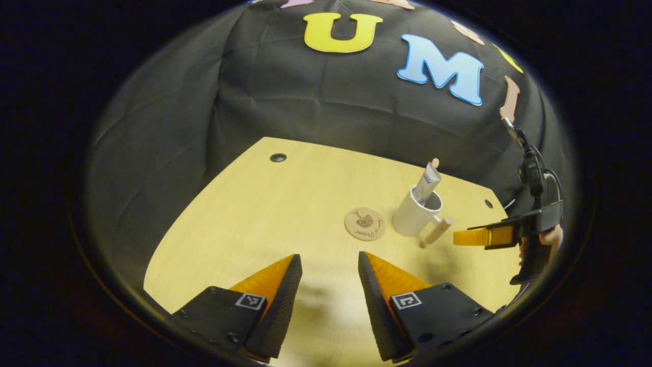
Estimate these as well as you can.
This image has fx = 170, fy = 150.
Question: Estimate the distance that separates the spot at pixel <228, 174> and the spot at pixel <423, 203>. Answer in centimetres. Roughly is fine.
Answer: Best guess: 54 cm.

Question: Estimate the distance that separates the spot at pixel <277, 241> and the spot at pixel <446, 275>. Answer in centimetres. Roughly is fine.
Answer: Best guess: 40 cm.

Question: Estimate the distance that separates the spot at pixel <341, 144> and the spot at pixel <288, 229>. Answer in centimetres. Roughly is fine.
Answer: Best guess: 50 cm.

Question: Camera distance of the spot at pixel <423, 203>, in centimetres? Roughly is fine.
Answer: It's 29 cm away.

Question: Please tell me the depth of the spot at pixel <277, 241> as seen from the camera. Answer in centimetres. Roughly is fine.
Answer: Somewhere near 30 cm.

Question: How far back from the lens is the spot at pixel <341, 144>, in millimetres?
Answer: The spot at pixel <341, 144> sits about 693 mm away.

